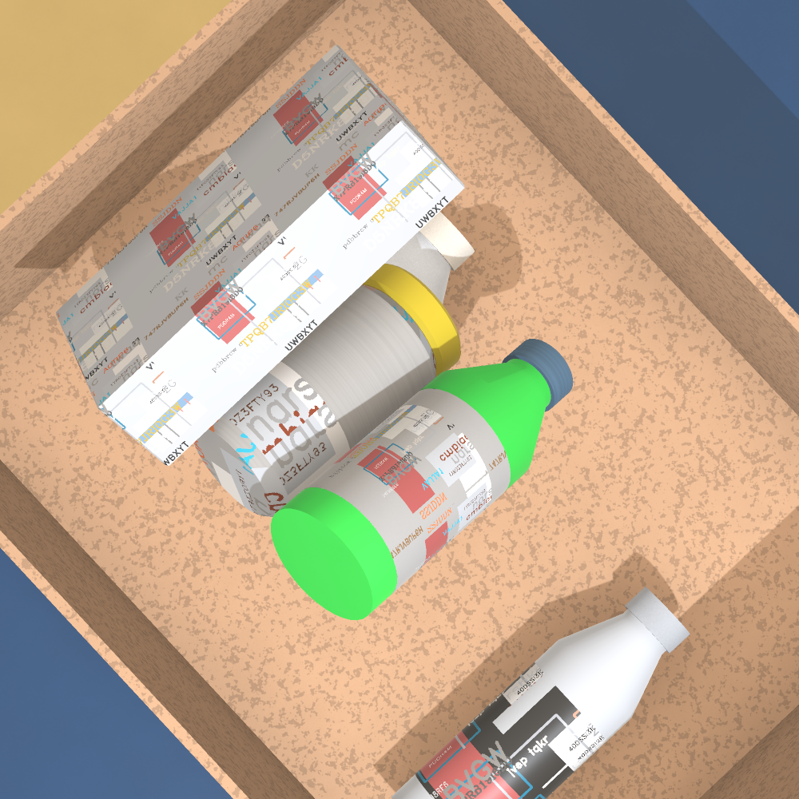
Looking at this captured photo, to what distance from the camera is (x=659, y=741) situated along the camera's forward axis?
3.707ft

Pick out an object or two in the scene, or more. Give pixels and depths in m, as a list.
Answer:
- jar (331,391): 1.002 m
- box (253,256): 0.962 m

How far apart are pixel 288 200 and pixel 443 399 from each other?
107 mm

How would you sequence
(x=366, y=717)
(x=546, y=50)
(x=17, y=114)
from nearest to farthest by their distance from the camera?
(x=546, y=50)
(x=366, y=717)
(x=17, y=114)

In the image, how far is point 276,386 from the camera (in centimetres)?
100.0

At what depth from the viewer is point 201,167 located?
113.9cm

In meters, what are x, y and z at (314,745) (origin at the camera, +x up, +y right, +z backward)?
(-0.163, -0.040, -1.130)

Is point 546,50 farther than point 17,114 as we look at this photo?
No

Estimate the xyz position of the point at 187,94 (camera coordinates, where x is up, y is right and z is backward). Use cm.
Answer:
(13.2, -9.2, -103.5)

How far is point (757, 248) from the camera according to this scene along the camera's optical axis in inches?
44.91

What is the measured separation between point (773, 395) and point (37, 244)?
35.2 centimetres

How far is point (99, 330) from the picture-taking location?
3.307ft

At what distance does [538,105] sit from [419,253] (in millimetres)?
87

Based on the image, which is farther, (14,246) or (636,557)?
(636,557)

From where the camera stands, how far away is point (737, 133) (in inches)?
44.98

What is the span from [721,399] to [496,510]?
119 millimetres

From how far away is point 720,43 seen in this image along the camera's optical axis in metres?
1.144

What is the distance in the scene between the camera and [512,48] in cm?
100.9
